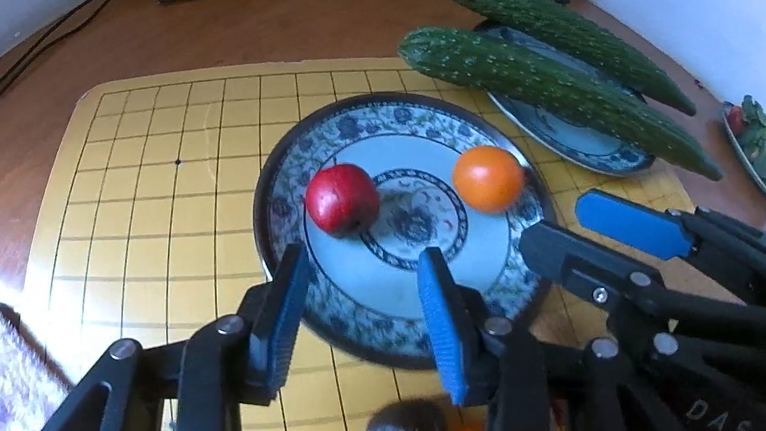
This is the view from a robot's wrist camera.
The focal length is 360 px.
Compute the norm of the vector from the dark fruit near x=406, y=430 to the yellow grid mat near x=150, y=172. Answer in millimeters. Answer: They're about 174 mm apart.
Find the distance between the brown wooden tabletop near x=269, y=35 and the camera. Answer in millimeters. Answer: 267 mm, roughly.
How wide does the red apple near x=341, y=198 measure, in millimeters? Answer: Approximately 30 mm.
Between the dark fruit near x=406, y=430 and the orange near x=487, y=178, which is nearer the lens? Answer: Going with the dark fruit.
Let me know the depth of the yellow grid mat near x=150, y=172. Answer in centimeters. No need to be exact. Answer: The depth is 18 cm.
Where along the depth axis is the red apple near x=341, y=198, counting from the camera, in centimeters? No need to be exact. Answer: The camera is 15 cm from the red apple near x=341, y=198.
